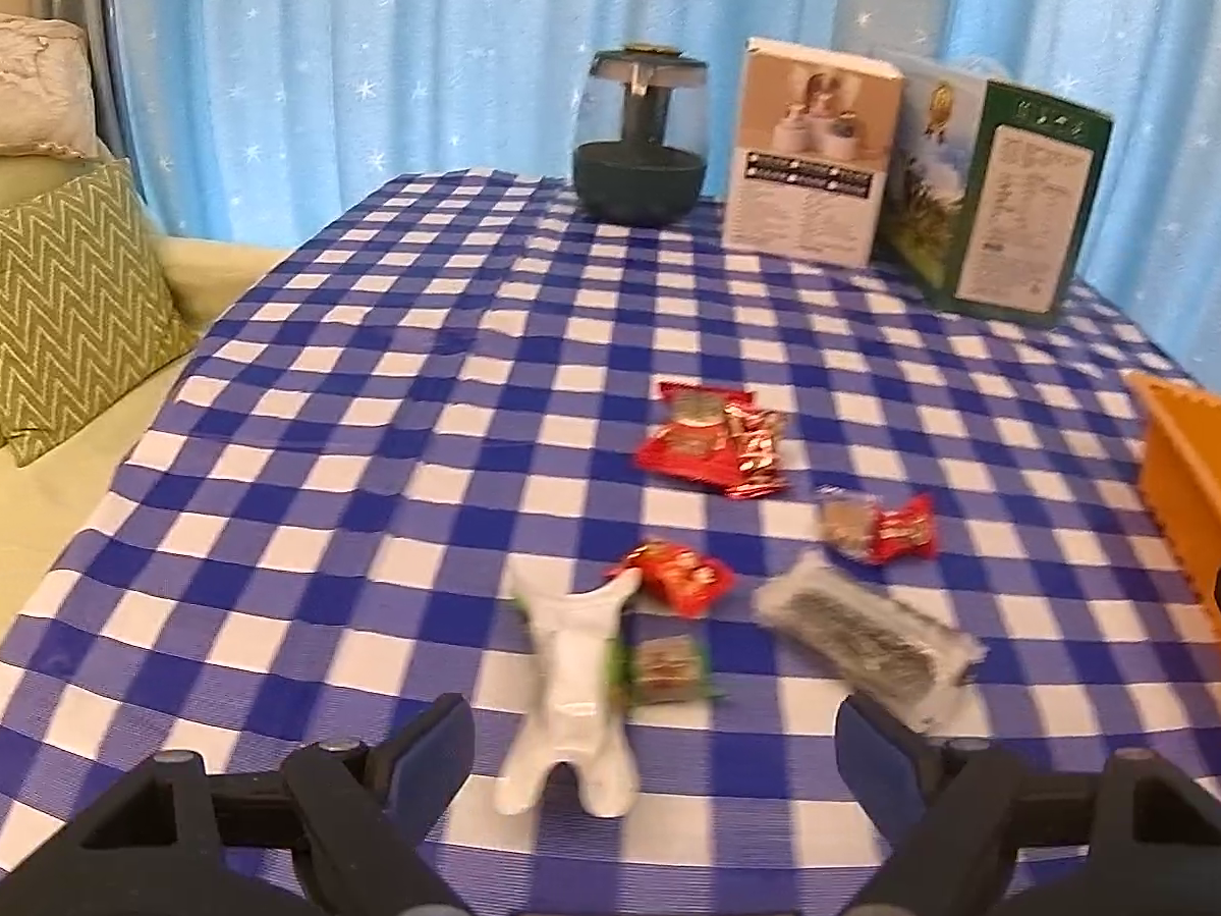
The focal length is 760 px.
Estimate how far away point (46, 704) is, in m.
0.22
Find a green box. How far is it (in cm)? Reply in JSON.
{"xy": [1002, 195], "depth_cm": 51.2}
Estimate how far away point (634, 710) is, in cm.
26.4
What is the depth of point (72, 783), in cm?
20.0
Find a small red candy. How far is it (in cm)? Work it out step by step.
Position in the image: (682, 577)
Edge pixels: (641, 546), (715, 602)
Apparent span = √((715 − 641)² + (602 − 546)²) = 93 px
Actual span ≈ 3.7 cm
Depth = focal length × actual span / apparent span = 760 × 3.7 / 93 = 30.2 cm
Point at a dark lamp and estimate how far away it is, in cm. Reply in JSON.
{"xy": [641, 137], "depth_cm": 63.3}
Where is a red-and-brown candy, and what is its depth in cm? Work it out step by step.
Position in the image: (880, 529)
Edge pixels: (875, 566), (878, 503)
Apparent span = √((878 − 875)² + (566 − 503)²) = 63 px
Actual span ≈ 2.9 cm
Depth = focal length × actual span / apparent span = 760 × 2.9 / 63 = 35.0 cm
